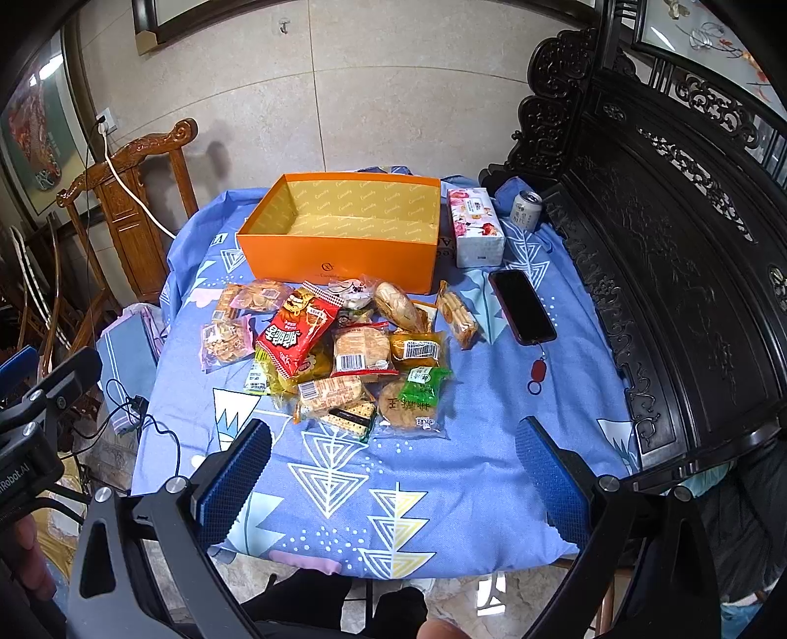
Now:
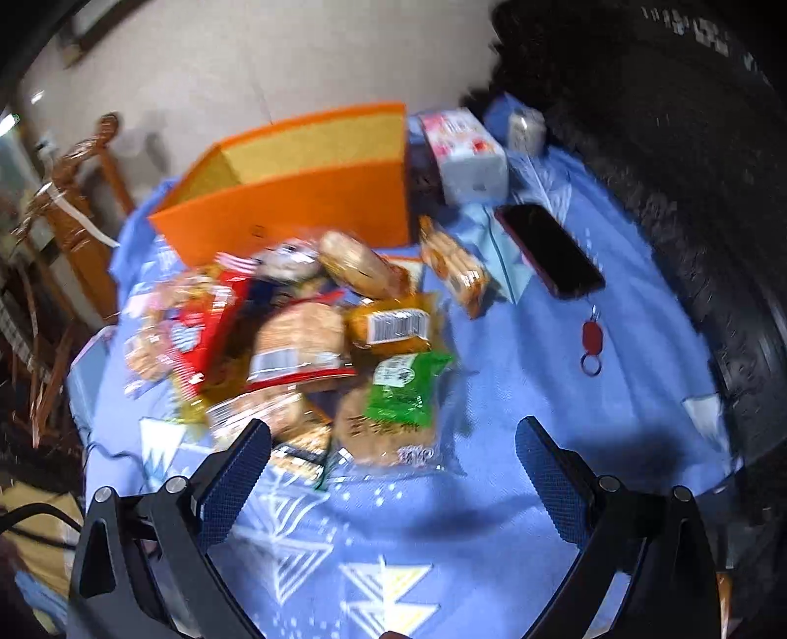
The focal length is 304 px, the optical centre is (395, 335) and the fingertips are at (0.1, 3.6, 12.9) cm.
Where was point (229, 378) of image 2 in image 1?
[310, 367]
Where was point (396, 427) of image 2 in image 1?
[415, 406]
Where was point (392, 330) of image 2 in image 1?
[417, 351]
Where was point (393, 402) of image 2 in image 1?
[417, 391]
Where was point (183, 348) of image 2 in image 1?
[279, 344]
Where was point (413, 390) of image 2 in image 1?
[429, 386]
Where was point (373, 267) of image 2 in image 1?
[410, 313]
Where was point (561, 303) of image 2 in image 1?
[522, 346]
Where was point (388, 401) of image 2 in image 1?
[415, 390]
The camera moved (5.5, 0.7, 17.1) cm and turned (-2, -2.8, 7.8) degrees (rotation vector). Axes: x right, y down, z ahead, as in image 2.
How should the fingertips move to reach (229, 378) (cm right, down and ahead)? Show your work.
Same point in image 1: (310, 367)
Lens distortion: too large to triangulate
Depth by eye ≈ 23.3 cm
Right of the camera ≈ -14.3 cm
Down from the camera ≈ 3.7 cm
Offset = (right, down, depth) − fingertips = (-14.3, 3.7, 23.3) − (0.1, 3.6, 12.9) = (-14.4, 0.1, 10.4) cm
Would closing now pinch that exact spot? no
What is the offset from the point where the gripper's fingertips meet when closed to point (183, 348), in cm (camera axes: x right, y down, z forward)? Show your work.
Same point in image 1: (279, 344)
Lens distortion: too large to triangulate
Depth by eye ≈ 21.5 cm
Right of the camera ≈ -18.3 cm
Down from the camera ≈ 1.1 cm
Offset = (right, down, depth) − fingertips = (-18.3, 1.1, 21.5) − (0.1, 3.6, 12.9) = (-18.4, -2.5, 8.6) cm
Would closing now pinch that exact spot? no
